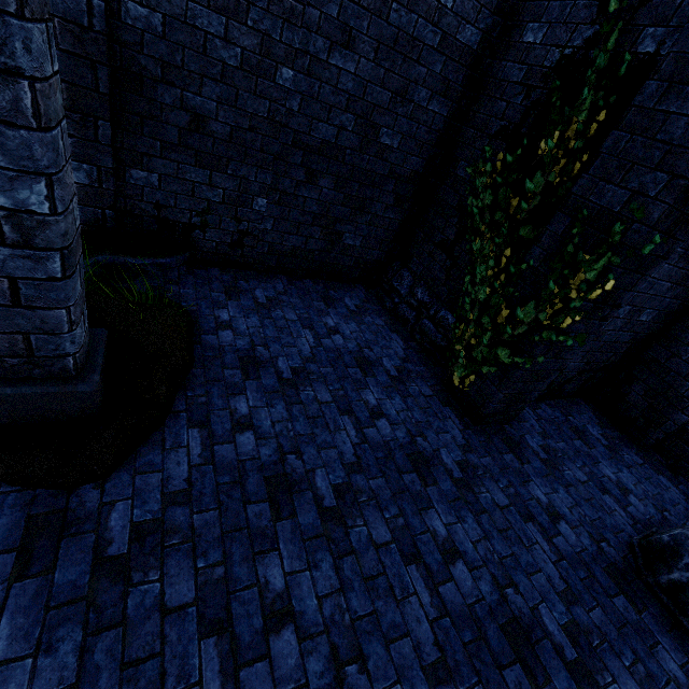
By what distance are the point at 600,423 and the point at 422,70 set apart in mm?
5766

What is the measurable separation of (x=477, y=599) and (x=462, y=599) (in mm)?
139

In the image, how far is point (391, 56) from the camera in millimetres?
4246

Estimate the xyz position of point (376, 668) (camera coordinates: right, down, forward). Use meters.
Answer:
(0.20, 2.03, 2.16)

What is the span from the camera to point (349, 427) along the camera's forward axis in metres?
3.62

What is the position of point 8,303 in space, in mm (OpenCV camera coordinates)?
(-1935, -238, 1981)

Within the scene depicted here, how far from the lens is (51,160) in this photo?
168cm

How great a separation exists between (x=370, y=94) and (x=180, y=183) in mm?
2691

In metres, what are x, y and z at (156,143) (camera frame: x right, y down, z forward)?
(-2.18, -2.33, 4.00)

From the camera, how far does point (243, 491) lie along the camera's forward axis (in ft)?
8.99

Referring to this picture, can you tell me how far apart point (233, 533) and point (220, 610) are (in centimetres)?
46

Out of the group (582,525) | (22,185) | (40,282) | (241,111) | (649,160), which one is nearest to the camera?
(22,185)

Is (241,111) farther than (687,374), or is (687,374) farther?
(687,374)

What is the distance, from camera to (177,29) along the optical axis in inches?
136

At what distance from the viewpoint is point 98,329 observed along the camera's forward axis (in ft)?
9.39

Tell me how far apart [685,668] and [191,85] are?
23.5 feet

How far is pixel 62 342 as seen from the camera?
226 cm

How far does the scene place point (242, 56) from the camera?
376cm

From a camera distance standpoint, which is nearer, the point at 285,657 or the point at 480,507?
the point at 285,657

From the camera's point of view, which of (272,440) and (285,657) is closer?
(285,657)

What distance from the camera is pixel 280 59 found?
3.89 m

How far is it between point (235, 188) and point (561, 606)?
5.66m

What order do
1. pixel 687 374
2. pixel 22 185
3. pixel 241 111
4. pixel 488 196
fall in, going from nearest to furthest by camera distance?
pixel 22 185 < pixel 241 111 < pixel 488 196 < pixel 687 374
